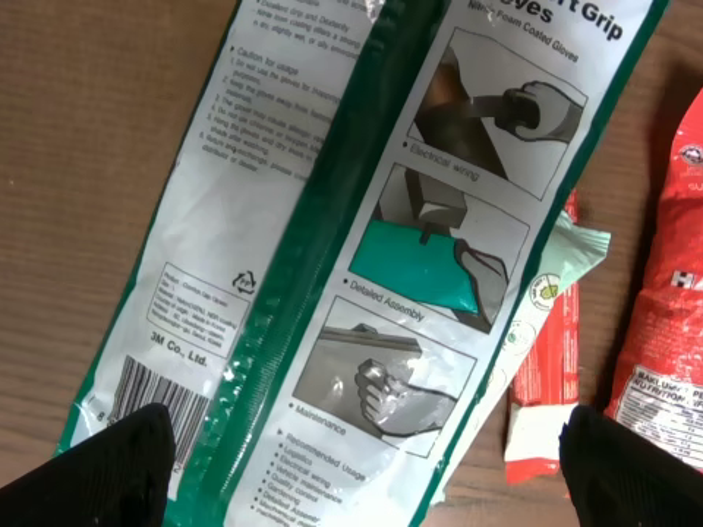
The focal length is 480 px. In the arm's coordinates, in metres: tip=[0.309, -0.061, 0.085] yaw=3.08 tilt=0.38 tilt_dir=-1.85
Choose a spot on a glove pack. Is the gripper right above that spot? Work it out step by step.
Glove pack: at (434, 251)
Where the gripper would land: (345, 354)
Gap right in the image ≈ 0.027 m
Gap up in the image ≈ 0.033 m
Image right, in the arm's axes = (cos(yaw), sin(yaw)) = (cos(3.08), sin(3.08)) = (-0.998, 0.062)
Image up, in the arm's axes = (-sin(yaw), cos(yaw)) = (-0.062, -0.998)
Move = gap right × image right + gap up × image up = 0.027 × (-0.998, 0.062) + 0.033 × (-0.062, -0.998) = (-0.029, -0.031) m
New position = tip + move = (0.309, -0.061) + (-0.029, -0.031) = (0.280, -0.092) m
Distance to move = √((-0.029)² + (-0.031)²) = 0.042 m
Lined up (within 0.02 m)? 0.042 ≥ 0.02, so no
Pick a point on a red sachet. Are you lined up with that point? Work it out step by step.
Red sachet: at (545, 395)
Where the gripper would land: (345, 354)
Gap right in the image ≈ 0.080 m
Gap up in the image ≈ -0.026 m
Image right, in the arm's axes = (cos(yaw), sin(yaw)) = (cos(3.08), sin(3.08)) = (-0.998, 0.062)
Image up, in the arm's axes = (-sin(yaw), cos(yaw)) = (-0.062, -0.998)
Move = gap right × image right + gap up × image up = 0.080 × (-0.998, 0.062) + (-0.026) × (-0.062, -0.998) = (-0.078, 0.031) m
New position = tip + move = (0.309, -0.061) + (-0.078, 0.031) = (0.231, -0.030) m
Distance to move = √((-0.078)² + 0.031²) = 0.084 m
Lined up (within 0.02 m)? 0.084 ≥ 0.02, so no
